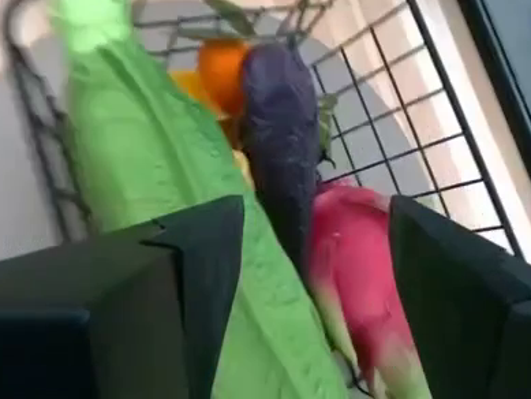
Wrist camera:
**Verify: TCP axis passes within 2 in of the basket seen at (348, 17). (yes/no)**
no

